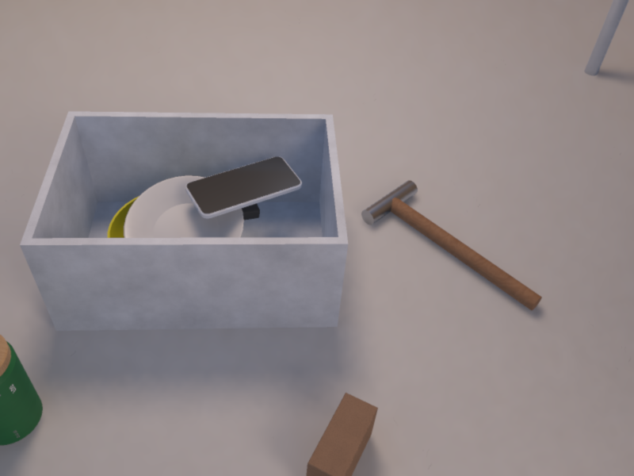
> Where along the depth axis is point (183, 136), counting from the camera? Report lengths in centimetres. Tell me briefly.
About 93.0 centimeters.
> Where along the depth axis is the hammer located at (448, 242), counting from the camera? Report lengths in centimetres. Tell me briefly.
About 96.8 centimeters.
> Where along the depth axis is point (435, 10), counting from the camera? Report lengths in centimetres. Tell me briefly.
About 153.4 centimeters.
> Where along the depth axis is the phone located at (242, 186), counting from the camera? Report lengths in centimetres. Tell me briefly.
About 88.2 centimeters.
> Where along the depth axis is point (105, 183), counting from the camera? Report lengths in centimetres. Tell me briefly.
About 98.9 centimeters.
